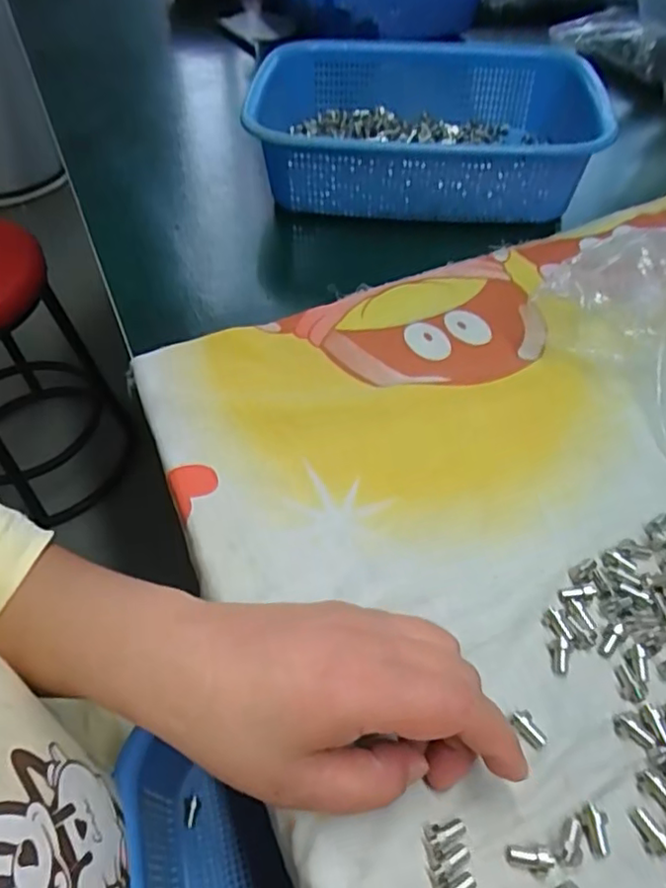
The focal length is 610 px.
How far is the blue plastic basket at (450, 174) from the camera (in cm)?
52.4
